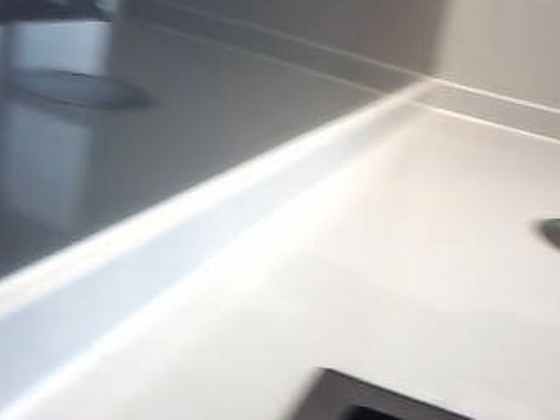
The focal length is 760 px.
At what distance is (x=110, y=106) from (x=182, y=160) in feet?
0.337

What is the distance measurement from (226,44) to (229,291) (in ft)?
0.550

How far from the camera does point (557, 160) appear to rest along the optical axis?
3.744 feet

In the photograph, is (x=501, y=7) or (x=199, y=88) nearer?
(x=199, y=88)

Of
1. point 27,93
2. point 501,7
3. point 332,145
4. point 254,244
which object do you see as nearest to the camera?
point 27,93

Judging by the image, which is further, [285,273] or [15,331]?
[285,273]

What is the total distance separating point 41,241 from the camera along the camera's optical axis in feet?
1.255

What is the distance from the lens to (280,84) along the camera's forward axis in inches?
25.29

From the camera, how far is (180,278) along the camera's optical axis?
49.7 cm

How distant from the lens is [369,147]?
0.946m

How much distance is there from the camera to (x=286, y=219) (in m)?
0.665

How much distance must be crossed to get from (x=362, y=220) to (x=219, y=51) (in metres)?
0.250

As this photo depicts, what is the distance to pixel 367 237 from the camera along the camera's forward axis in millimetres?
660

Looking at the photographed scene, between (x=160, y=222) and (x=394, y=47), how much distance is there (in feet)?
1.996

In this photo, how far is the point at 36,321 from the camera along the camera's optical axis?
36.2cm

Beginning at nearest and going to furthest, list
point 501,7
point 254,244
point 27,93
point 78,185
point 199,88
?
point 27,93 → point 78,185 → point 199,88 → point 254,244 → point 501,7

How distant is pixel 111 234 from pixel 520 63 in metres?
0.998

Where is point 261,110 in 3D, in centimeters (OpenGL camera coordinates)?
(-1.5, 8.1, -61.6)

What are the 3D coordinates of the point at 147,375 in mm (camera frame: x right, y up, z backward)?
(-67, -84, -398)

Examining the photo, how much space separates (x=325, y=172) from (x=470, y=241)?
16.5 cm

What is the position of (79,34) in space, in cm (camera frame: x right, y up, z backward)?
(-9.3, 8.3, -36.4)

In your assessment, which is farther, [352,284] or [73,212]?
[352,284]

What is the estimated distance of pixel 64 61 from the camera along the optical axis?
0.361m
